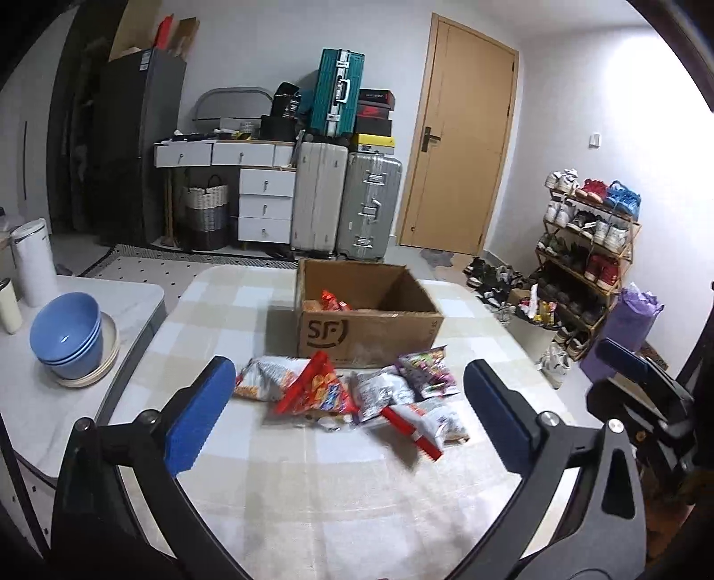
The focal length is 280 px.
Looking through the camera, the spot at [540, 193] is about 1.93 meters away.
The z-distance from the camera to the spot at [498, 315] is 1.44 meters.
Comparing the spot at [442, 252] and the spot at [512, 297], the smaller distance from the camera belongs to the spot at [512, 297].
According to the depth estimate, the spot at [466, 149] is 2.21 meters from the camera.
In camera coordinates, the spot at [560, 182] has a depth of 1.37 meters.
